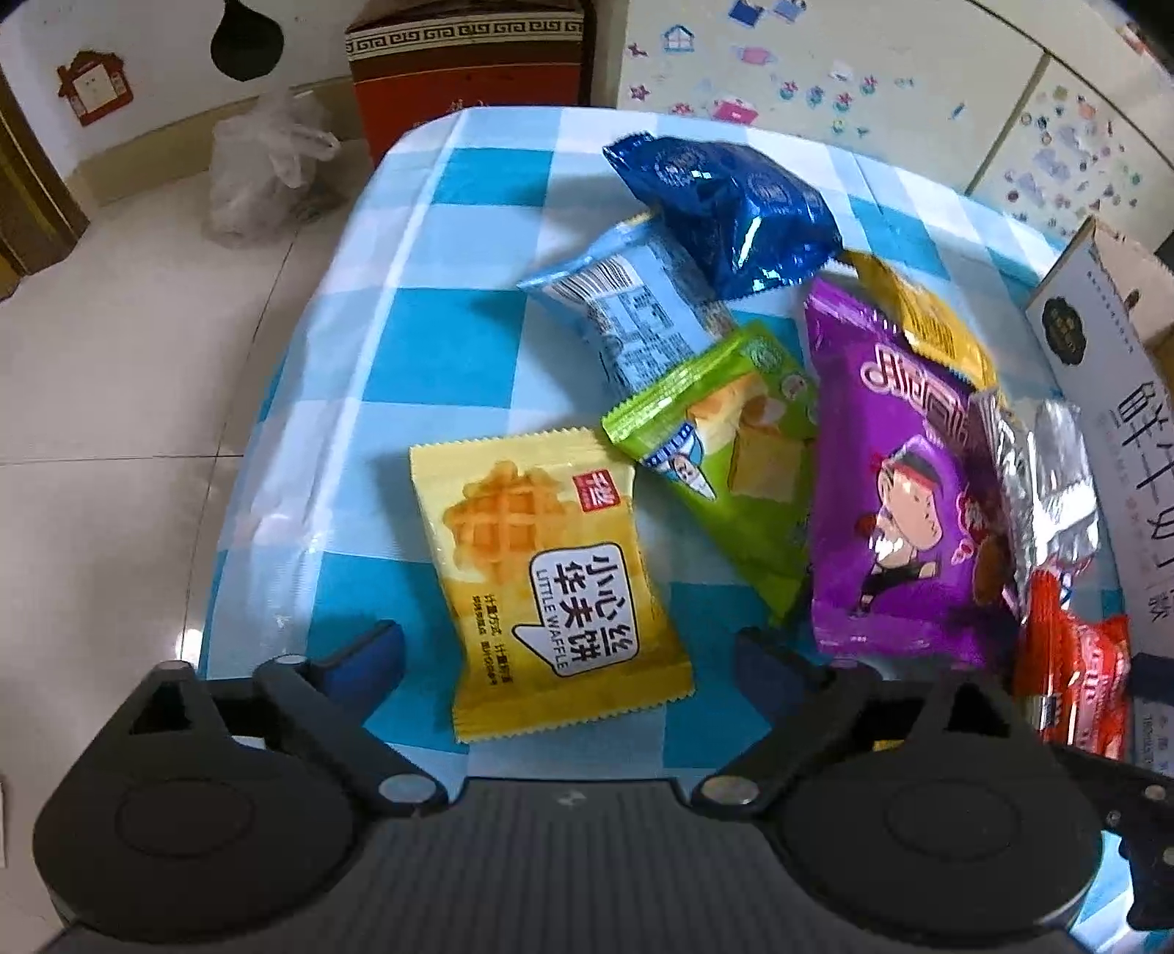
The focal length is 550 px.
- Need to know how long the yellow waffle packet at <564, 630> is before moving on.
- 8.2 cm.
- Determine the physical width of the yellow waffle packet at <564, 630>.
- 5.4 cm.
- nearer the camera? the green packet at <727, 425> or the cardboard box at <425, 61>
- The green packet.
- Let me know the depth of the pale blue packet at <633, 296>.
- 17.3 cm.
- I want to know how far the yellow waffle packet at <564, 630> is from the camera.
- 14.1 cm.
